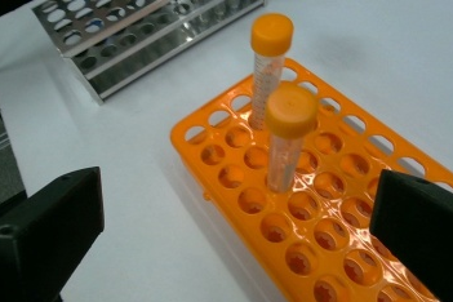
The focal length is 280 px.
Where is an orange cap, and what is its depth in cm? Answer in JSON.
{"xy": [272, 25], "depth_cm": 13.7}
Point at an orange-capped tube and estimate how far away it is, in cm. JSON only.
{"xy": [292, 106], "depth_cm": 11.2}
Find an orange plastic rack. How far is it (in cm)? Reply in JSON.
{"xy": [301, 227], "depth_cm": 16.8}
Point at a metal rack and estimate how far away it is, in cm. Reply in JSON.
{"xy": [124, 36], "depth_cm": 30.0}
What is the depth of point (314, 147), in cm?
19.2
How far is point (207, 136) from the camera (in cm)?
21.4
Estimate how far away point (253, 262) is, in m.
0.208
